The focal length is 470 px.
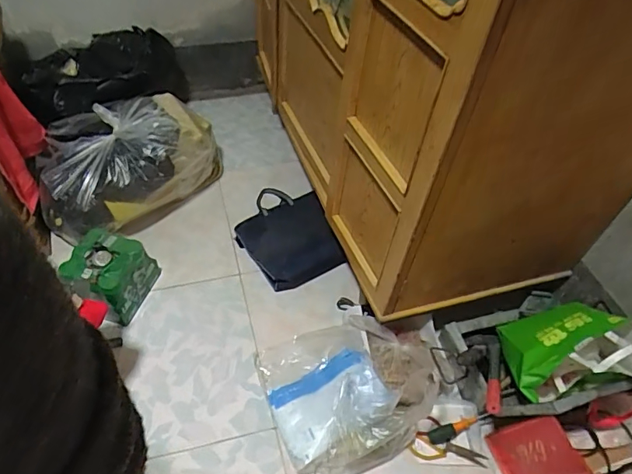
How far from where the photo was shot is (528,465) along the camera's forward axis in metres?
1.057

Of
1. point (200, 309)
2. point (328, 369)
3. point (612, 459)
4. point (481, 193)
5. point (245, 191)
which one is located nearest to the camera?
point (481, 193)

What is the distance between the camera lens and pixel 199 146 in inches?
57.85

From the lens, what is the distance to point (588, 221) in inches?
44.01

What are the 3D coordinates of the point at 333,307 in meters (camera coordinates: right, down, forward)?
(0.049, 0.209, 1.411)

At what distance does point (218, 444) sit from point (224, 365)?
0.208 m

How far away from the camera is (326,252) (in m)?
1.477

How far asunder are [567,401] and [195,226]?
1112mm

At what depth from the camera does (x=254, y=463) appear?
3.698 feet

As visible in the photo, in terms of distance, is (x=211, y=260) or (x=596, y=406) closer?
(x=596, y=406)

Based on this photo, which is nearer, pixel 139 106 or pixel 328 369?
pixel 328 369

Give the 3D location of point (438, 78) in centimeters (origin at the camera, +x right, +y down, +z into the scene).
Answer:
(20.0, -26.0, 79.0)

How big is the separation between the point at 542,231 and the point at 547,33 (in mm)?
481

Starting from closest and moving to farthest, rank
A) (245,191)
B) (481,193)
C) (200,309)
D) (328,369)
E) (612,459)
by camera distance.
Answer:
(481,193) < (612,459) < (328,369) < (200,309) < (245,191)

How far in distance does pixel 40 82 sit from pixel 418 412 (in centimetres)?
151.7

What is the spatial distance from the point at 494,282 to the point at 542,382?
12.15 inches

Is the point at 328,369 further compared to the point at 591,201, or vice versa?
the point at 328,369

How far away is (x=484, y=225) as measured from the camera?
0.999 m

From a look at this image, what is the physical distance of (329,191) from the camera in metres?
1.391

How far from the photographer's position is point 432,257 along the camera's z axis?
1.065 metres

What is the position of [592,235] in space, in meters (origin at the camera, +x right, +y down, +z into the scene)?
(0.660, -0.003, 1.175)

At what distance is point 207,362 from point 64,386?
1119mm

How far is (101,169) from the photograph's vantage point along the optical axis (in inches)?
53.98
